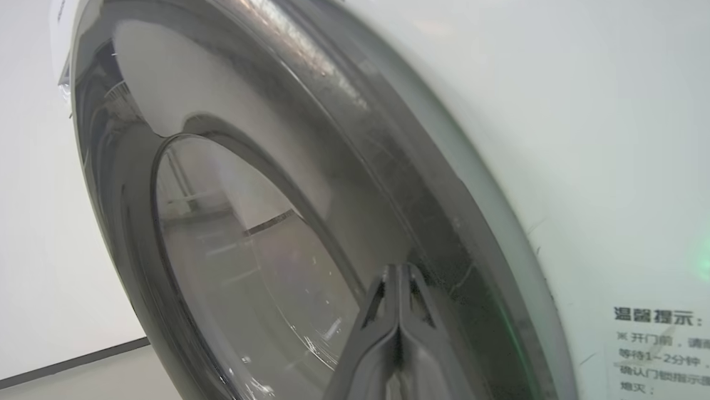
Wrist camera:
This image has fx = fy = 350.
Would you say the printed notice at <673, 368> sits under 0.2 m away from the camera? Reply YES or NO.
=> YES.
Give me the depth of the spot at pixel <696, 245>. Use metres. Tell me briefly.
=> 0.082 m, roughly.
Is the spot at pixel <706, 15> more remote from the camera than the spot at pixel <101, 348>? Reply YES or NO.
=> NO.
